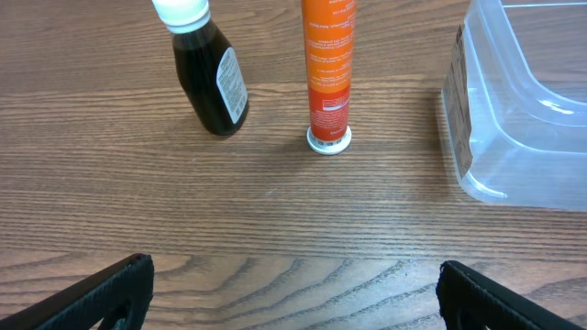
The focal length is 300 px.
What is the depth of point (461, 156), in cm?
19.0
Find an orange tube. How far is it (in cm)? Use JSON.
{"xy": [328, 15], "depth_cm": 13.7}
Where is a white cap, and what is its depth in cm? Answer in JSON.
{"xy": [180, 15], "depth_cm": 16.8}
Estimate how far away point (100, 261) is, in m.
0.20
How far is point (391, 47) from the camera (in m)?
0.29
